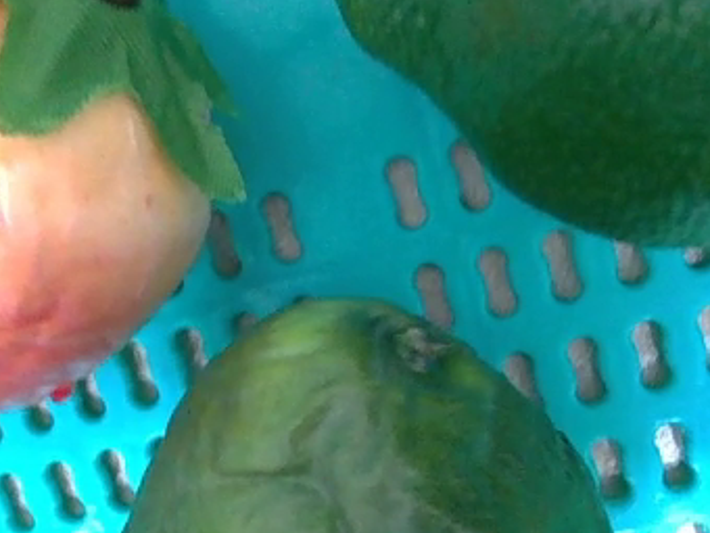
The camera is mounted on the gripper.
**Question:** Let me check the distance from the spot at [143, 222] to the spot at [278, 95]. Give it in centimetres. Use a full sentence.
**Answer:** Measured in 3D, the distance from the spot at [143, 222] to the spot at [278, 95] is 4.1 centimeters.

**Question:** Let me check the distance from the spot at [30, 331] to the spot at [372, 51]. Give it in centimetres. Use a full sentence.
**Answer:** Measured in 3D, the distance from the spot at [30, 331] to the spot at [372, 51] is 4.1 centimeters.

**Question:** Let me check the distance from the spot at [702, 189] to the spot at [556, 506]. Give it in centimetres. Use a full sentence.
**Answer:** Measured in 3D, the distance from the spot at [702, 189] to the spot at [556, 506] is 3.3 centimeters.

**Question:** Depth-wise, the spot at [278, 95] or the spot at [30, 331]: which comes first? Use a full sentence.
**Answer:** When the spot at [278, 95] and the spot at [30, 331] are compared by distance to the camera, the closer is the spot at [30, 331].

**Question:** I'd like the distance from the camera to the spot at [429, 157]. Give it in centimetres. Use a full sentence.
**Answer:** From where the picture was taken, the spot at [429, 157] is about 11.4 centimeters away.

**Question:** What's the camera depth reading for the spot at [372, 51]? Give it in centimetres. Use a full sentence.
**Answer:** The range from the camera to the spot at [372, 51] is 7.3 centimeters.

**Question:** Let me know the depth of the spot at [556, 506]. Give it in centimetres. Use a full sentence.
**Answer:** From the viewpoint of this photo, the spot at [556, 506] is 7.7 centimeters away.

